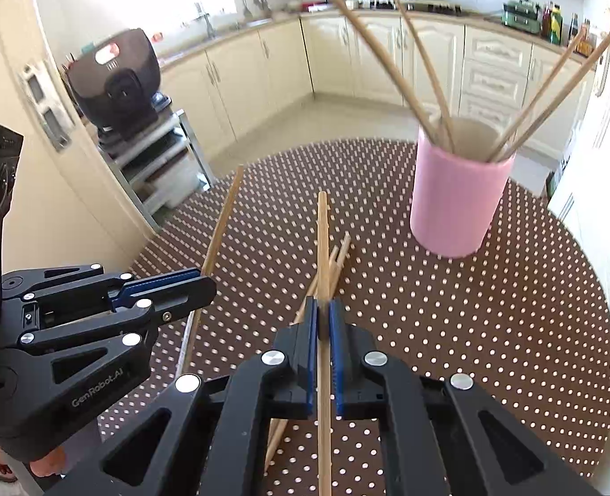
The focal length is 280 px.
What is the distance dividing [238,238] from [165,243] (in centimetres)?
10.7

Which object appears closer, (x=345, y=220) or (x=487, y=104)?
(x=345, y=220)

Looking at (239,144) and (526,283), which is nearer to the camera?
(526,283)

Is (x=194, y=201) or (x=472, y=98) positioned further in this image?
(x=472, y=98)

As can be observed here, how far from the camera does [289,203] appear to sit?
0.330 m

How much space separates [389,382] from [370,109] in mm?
2136

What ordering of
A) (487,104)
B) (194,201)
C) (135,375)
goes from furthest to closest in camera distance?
(487,104)
(194,201)
(135,375)

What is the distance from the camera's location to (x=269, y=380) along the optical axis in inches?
2.89

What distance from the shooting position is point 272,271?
0.896 feet

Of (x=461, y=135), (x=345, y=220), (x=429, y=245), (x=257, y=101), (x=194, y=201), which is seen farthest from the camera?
(x=257, y=101)

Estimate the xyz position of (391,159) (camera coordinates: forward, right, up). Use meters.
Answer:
(0.346, 0.116, 0.119)

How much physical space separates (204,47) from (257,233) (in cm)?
156.2

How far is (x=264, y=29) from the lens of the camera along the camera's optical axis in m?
1.438

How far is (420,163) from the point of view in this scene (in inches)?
7.58

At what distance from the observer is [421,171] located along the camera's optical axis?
0.644 ft

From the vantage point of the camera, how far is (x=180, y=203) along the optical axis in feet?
3.137

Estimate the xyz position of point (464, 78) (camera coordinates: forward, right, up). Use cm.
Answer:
(124.5, 96.6, 103.3)

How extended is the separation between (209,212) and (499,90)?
1.737 meters

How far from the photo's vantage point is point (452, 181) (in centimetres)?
17.5

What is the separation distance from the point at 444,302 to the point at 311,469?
17.5 cm

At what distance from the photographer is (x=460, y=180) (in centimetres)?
17.0

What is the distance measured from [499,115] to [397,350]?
178.7 centimetres

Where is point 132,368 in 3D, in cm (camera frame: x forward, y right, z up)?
(8.3, -6.6, -4.6)
